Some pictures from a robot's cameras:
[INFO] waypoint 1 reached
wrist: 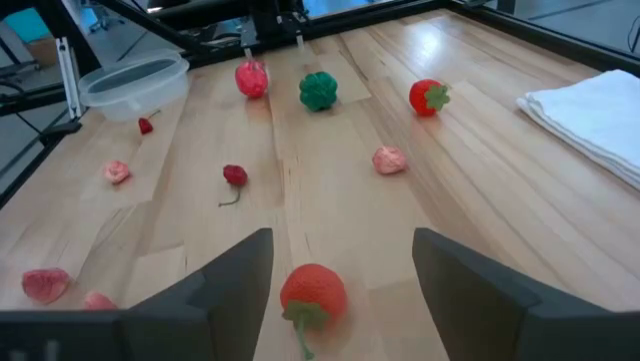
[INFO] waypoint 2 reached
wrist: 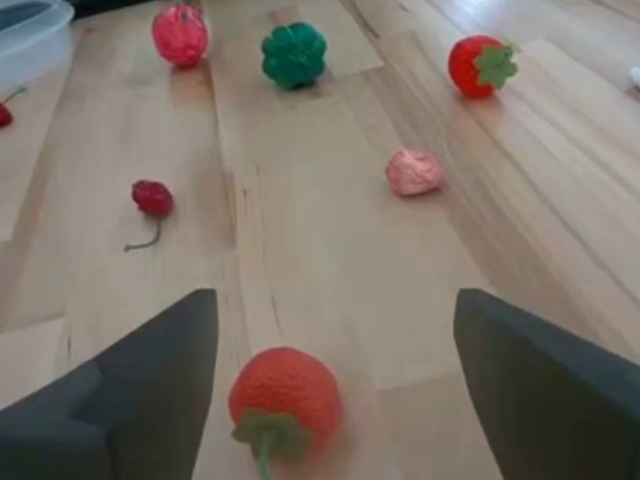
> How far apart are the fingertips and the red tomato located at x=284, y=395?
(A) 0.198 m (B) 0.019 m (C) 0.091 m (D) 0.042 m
C
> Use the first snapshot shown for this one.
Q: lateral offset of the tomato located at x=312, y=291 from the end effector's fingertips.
left 0.013 m
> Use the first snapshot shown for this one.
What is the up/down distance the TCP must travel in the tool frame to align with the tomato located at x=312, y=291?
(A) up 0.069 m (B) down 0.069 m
B
